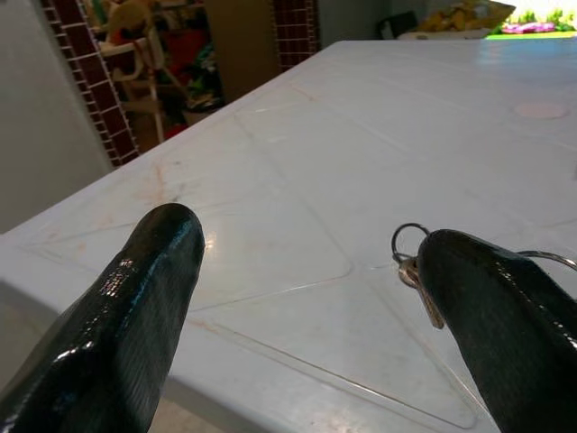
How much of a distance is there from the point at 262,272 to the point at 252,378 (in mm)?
75

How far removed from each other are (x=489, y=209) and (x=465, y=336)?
207mm

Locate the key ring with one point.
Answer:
(410, 253)

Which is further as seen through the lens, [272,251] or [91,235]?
[91,235]

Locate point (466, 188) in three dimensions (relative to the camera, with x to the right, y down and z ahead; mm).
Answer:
(139, -18, 288)

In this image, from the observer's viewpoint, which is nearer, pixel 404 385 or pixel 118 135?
pixel 404 385

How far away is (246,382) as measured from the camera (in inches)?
6.88

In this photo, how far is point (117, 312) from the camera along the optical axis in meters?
0.060

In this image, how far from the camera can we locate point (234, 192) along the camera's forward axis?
1.100 ft

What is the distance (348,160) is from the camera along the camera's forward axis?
0.359m

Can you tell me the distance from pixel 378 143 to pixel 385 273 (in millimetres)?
193

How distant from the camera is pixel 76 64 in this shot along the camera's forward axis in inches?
27.83

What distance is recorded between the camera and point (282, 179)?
0.343 m

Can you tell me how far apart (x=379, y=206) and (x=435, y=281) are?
190 mm

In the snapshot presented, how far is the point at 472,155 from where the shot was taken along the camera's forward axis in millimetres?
332

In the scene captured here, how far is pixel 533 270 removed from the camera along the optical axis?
0.071 meters

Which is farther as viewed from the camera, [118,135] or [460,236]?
[118,135]

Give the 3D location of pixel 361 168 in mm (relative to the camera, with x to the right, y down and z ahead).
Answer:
(67, -39, 341)
